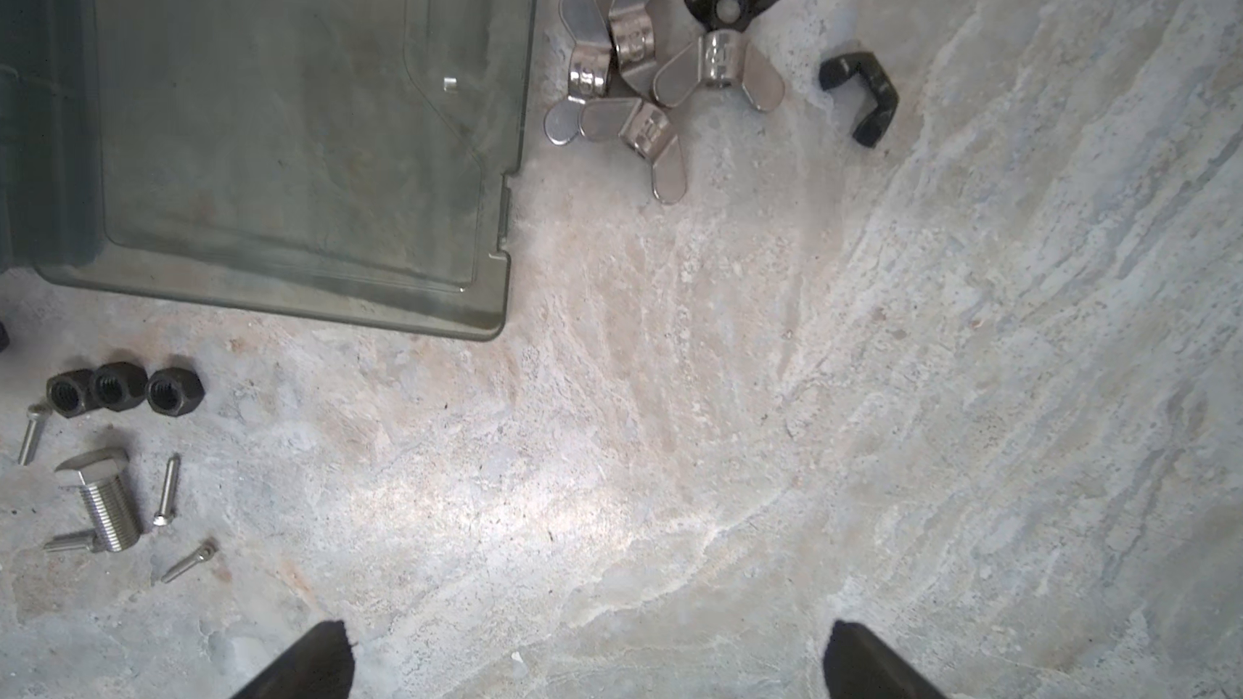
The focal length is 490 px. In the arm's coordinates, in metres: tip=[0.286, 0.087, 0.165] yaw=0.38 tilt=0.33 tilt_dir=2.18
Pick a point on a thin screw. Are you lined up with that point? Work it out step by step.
Thin screw: at (40, 412)
Going straight down, the gripper lands at: (603, 427)
Gap right in the image ≈ -0.300 m
Gap up in the image ≈ 0.004 m
Image right, in the arm's axes = (cos(yaw), sin(yaw)) = (cos(0.38), sin(0.38)) = (0.929, 0.371)
Image up, in the arm's axes = (-sin(yaw), cos(yaw)) = (-0.371, 0.929)
Move = gap right × image right + gap up × image up = -0.300 × (0.929, 0.371) + 0.004 × (-0.371, 0.929) = (-0.280, -0.108) m
Goal = tip + move = (0.286, 0.087) + (-0.280, -0.108) = (0.006, -0.021) m
Distance to move = √((-0.280)² + (-0.108)²) = 0.300 m
Lined up (within 0.02 m)? 0.300 ≥ 0.02, so no
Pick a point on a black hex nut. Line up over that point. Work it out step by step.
Black hex nut: at (117, 382)
Going straight down, the gripper lands at: (603, 427)
Gap right in the image ≈ -0.252 m
Gap up in the image ≈ 0.021 m
Image right, in the arm's axes = (cos(yaw), sin(yaw)) = (cos(0.38), sin(0.38)) = (0.929, 0.371)
Image up, in the arm's axes = (-sin(yaw), cos(yaw)) = (-0.371, 0.929)
Move = gap right × image right + gap up × image up = -0.252 × (0.929, 0.371) + 0.021 × (-0.371, 0.929) = (-0.242, -0.074) m
Goal = tip + move = (0.286, 0.087) + (-0.242, -0.074) = (0.044, 0.013) m
Distance to move = √((-0.242)² + (-0.074)²) = 0.253 m
Lined up before the move (within 0.02 m)? 0.253 ≥ 0.02, so no
